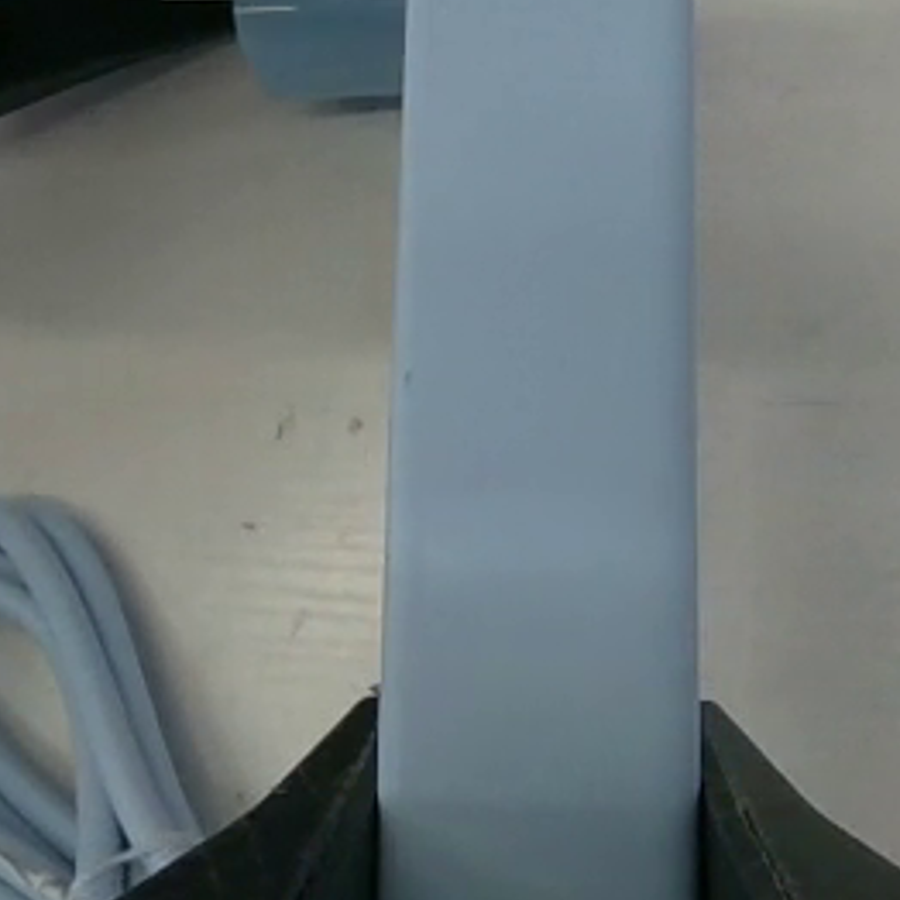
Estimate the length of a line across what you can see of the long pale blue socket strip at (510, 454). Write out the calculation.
Physical size: about 2.6 cm
Edge pixels: (392, 453), (691, 456)
Apparent size = sqrt((691 - 392)^2 + (456 - 453)^2) = 299 px
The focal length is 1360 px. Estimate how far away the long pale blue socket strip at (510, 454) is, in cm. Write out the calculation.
Distance = focal length * physical size / apparent size = 1360 * 2.6 / 299 = 11.8 cm
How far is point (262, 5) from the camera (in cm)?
22.8
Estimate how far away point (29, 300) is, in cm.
27.6
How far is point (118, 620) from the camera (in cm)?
25.1
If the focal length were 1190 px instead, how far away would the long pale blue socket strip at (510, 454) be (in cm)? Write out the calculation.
Distance = focal length * physical size / apparent size = 1190 * 2.6 / 299 = 10.3 cm
